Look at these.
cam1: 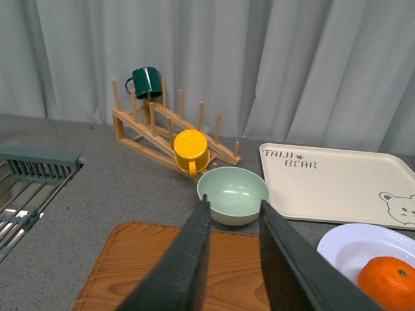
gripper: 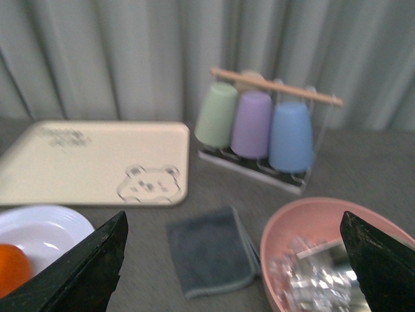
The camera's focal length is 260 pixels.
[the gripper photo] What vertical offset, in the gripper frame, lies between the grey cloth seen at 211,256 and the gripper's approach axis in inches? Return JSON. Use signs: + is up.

{"up_in": -9.7}

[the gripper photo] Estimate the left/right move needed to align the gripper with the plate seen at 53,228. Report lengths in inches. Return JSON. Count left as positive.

{"left_in": 9.8}

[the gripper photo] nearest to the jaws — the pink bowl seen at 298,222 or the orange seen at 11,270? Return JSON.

{"estimate": "pink bowl"}

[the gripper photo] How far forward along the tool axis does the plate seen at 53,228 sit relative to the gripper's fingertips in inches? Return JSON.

{"estimate_in": 8.3}

